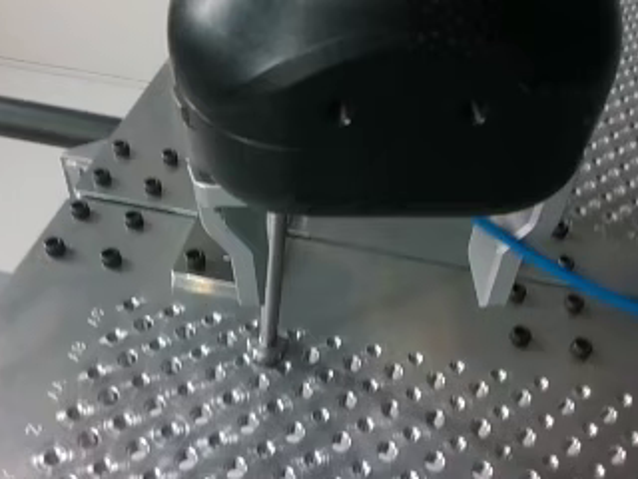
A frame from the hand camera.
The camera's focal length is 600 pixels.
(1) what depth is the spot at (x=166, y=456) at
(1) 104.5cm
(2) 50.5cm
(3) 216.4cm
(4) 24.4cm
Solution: (4)
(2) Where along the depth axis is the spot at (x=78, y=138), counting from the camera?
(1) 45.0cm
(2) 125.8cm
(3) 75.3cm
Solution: (1)
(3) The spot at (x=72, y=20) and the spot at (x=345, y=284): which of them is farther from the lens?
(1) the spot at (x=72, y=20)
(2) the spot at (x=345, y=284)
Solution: (1)
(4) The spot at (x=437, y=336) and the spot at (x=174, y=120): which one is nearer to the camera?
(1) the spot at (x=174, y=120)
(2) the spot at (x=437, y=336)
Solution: (2)
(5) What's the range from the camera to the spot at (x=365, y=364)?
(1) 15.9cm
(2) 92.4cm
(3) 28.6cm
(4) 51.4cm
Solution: (3)
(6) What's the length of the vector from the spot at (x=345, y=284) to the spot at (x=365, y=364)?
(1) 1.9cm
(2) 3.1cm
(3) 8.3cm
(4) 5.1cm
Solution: (4)
